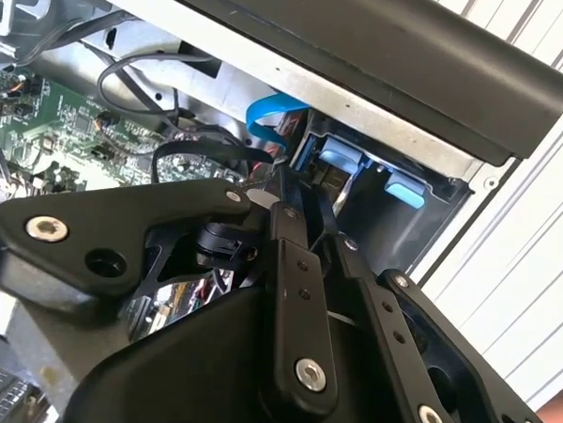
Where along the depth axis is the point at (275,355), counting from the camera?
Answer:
6.6 centimetres.
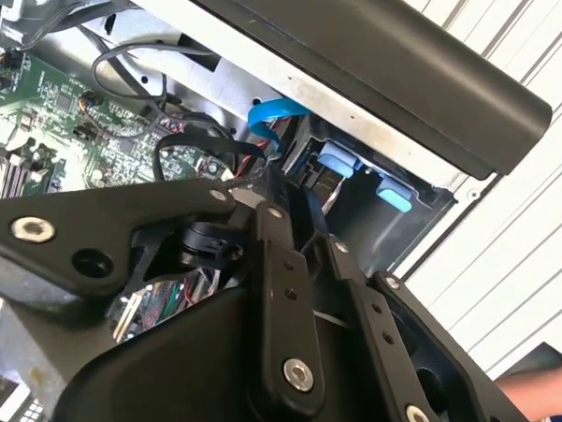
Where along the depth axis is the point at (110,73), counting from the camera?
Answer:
30.1 centimetres.
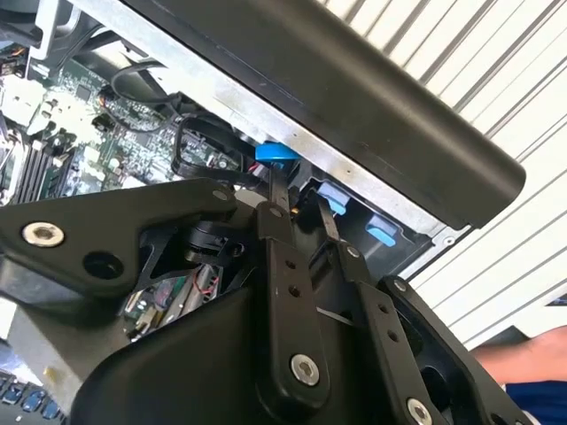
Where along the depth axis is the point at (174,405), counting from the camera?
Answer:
5.6 centimetres.
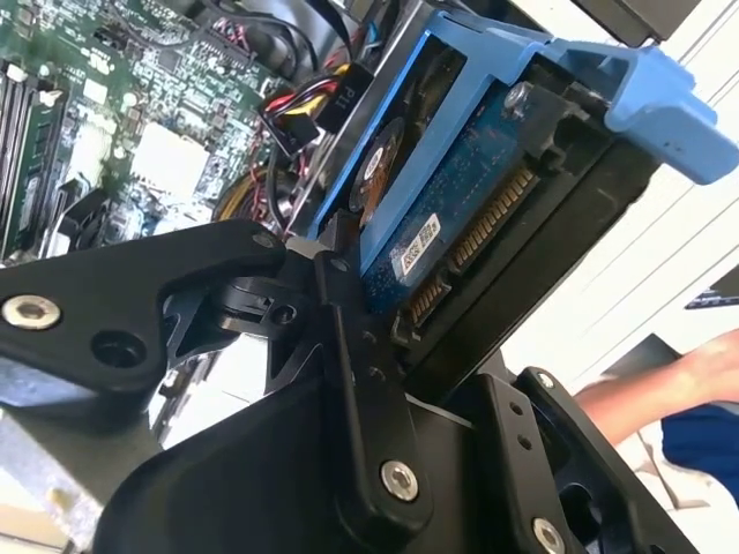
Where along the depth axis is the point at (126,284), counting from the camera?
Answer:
7.6 centimetres.
